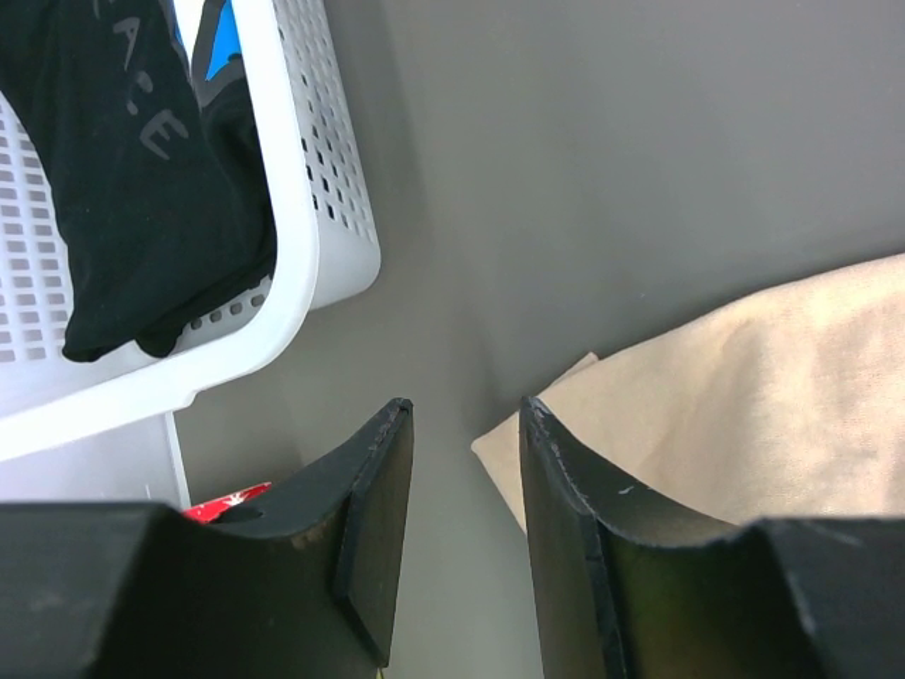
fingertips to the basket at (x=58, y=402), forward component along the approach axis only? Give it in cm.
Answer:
2.9 centimeters
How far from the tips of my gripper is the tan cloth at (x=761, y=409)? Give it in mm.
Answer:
107 millimeters
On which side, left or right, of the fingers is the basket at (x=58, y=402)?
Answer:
left
